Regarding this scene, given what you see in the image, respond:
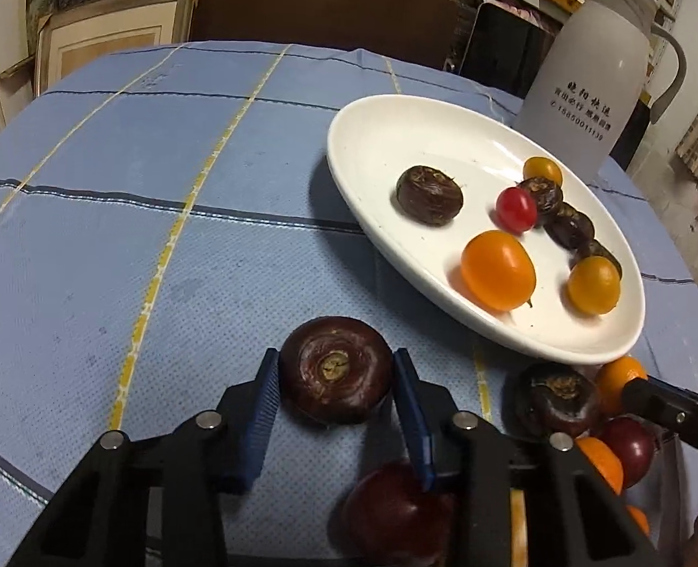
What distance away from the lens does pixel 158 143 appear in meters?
0.202

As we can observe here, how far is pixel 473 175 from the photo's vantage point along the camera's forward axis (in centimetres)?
25.1

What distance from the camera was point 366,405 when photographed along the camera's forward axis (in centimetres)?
10.9

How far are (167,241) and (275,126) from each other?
0.465ft

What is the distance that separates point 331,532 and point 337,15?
1.128m

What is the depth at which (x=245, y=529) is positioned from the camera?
89mm

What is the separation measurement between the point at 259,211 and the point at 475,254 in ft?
0.388

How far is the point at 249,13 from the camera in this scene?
0.718 meters

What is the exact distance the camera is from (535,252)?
0.206 m

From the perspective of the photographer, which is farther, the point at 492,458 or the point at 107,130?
the point at 107,130

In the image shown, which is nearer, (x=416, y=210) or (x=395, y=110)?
(x=416, y=210)

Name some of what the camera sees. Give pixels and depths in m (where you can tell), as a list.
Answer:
- dark brown water chestnut (334, 380)
- red cherry tomato (515, 209): 0.196 m
- white thermos jug (593, 85)
- blue checked tablecloth (126, 191): 0.167 m
- white oval plate (356, 137): 0.203 m

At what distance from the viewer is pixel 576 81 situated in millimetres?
261

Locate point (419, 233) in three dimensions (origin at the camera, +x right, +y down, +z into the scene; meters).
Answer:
(0.040, -0.029, 0.186)

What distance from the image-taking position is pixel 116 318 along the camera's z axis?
0.122 metres

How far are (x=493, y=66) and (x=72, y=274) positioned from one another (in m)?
2.568

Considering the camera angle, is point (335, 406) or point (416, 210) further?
point (416, 210)

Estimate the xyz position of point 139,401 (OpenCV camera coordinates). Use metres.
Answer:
(-0.082, 0.048, 0.105)
